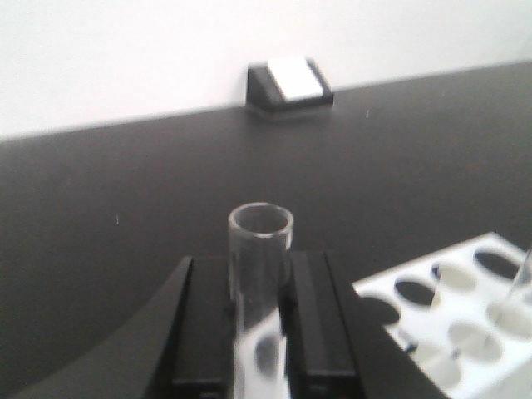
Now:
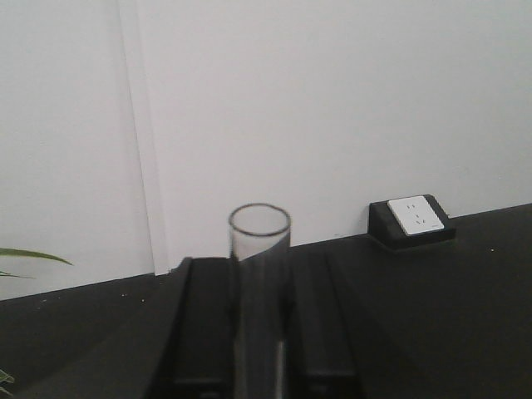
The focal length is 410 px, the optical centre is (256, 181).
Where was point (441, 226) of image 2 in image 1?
[320, 93]
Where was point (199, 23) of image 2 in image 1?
out of view
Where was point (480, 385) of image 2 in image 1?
[357, 222]
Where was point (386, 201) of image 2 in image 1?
[266, 63]
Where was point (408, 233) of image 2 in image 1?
[288, 99]
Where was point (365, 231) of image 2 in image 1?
[243, 98]
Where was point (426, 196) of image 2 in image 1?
[306, 58]
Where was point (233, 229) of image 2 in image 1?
moved
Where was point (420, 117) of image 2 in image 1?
out of view
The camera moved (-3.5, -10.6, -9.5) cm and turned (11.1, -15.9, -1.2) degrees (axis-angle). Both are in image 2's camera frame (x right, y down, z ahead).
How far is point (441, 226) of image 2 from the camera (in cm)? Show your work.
In image 1: (320, 93)
Lens distortion: small
Corrected for the turn = (320, 93) rotated by (-11.1, 15.9, 1.2) degrees = (444, 173)
Shift in y = 173 − 226 = -53 px
Pixels from centre = 173 − 181 = -8 px
Depth = (focal length × move down − pixels from centre × move ahead) ÷ shift = (410 × (-10.6) − (-8) × (-9.5)) ÷ (-53) = (-4346 − 76) ÷ (-53) = -4422 ÷ (-53) = 83.4 cm
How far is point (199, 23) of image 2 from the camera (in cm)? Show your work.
In image 1: out of view, so can't triangulate
Depth by eye ≈ 66.2 cm
